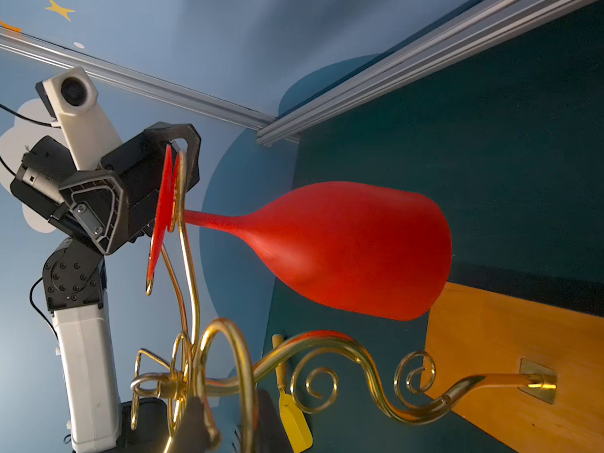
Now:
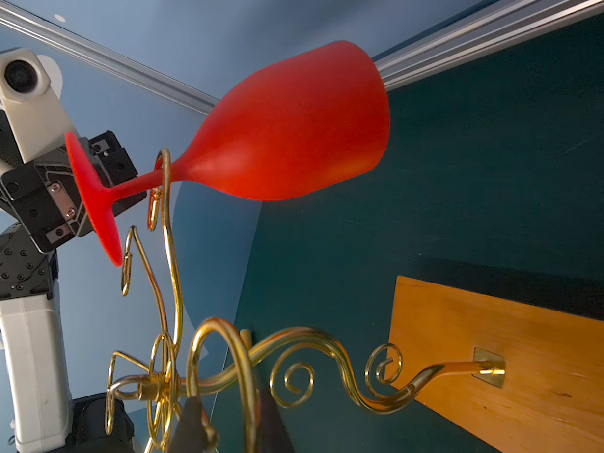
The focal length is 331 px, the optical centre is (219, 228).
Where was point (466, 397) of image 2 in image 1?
[512, 413]
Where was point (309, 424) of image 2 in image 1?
[346, 434]
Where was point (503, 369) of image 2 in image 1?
[554, 383]
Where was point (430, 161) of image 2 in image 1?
[462, 155]
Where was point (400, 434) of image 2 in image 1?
[442, 449]
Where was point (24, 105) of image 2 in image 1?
moved
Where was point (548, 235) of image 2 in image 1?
[599, 233]
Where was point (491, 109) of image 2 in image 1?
[527, 94]
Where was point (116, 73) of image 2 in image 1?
[136, 90]
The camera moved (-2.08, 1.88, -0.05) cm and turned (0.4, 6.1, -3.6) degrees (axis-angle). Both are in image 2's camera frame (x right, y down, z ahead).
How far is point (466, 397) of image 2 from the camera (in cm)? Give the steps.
Same point in image 1: (512, 413)
Lens distortion: small, but non-square pixels can throw off triangulation
Depth by eye ≈ 31.3 cm
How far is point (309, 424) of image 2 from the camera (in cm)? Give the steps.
Same point in image 1: (346, 434)
Lens distortion: small, but non-square pixels can throw off triangulation
Depth by eye ≈ 50.8 cm
